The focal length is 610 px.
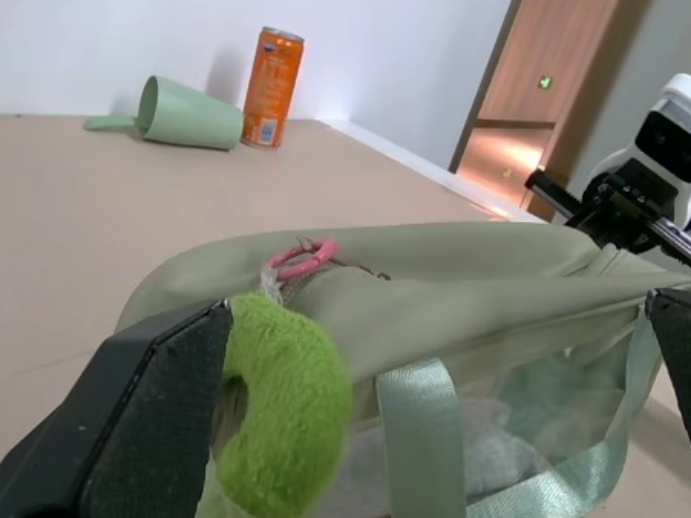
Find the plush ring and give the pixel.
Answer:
(281, 402)

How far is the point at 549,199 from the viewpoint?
376 millimetres

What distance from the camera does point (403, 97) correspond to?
3.718 ft

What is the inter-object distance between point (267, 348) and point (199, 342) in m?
0.02

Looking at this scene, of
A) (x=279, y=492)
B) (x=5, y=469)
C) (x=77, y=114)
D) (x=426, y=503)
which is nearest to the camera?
(x=5, y=469)

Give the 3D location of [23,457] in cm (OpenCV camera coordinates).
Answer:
(-3.3, 2.0, 6.3)

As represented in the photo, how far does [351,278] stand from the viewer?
0.18m

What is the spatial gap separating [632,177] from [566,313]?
0.16 metres

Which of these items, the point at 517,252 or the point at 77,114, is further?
the point at 77,114

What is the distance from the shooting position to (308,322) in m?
0.12

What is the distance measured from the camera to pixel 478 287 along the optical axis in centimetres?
18.6

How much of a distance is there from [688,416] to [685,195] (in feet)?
0.89

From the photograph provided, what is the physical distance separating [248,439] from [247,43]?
77.1cm

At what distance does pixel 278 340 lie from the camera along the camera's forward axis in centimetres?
11.1

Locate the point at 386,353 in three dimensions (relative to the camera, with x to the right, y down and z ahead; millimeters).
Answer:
(11, 25, 157)

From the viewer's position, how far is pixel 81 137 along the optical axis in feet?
2.05

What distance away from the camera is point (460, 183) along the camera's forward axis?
0.90 m

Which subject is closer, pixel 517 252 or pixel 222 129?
pixel 517 252
